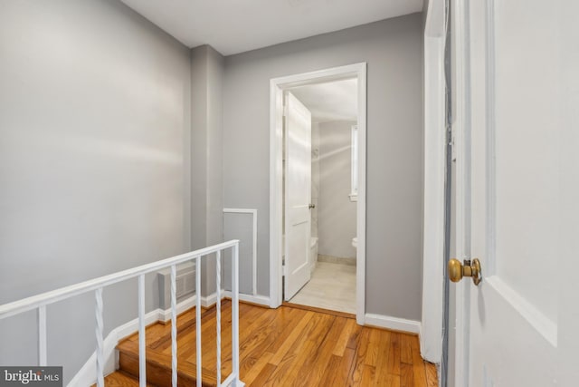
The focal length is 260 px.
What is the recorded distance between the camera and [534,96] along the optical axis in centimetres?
40

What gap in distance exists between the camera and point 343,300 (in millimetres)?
2600

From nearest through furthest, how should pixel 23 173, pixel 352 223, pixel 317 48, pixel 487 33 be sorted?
pixel 487 33
pixel 23 173
pixel 317 48
pixel 352 223

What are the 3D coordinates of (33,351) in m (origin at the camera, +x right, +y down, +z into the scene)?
(-1.39, 0.85, 1.42)

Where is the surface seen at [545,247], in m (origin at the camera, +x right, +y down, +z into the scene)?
(0.36, 0.08, 0.37)

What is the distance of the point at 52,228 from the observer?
1515mm

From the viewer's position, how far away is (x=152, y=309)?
212cm

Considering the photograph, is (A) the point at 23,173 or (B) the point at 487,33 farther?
(A) the point at 23,173

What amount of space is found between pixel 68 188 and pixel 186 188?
94cm

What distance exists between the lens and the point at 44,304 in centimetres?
74

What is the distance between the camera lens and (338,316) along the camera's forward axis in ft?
7.34

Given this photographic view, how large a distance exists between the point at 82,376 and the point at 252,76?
2611 millimetres

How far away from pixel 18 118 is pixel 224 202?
1553 mm

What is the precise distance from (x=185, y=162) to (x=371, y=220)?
68.3 inches

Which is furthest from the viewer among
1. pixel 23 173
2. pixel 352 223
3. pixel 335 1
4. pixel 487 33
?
pixel 352 223

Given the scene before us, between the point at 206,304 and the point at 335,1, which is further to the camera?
the point at 206,304

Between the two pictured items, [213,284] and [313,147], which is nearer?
[213,284]

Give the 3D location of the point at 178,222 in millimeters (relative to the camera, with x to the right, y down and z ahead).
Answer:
(-1006, 263, 2381)

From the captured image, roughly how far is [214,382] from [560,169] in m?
1.69

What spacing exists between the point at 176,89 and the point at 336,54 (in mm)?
1433

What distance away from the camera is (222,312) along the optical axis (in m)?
2.33

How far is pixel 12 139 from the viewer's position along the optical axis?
1.37 meters

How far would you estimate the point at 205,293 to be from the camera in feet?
8.02
